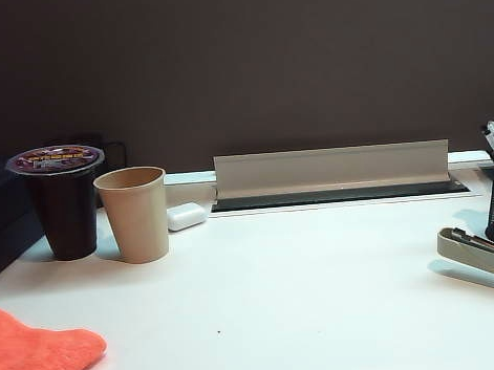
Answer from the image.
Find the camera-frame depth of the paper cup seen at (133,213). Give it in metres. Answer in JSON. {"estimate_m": 0.501}
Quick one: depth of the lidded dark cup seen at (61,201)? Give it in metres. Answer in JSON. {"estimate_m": 0.504}
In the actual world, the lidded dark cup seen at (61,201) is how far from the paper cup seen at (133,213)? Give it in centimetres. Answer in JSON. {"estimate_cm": 7.8}
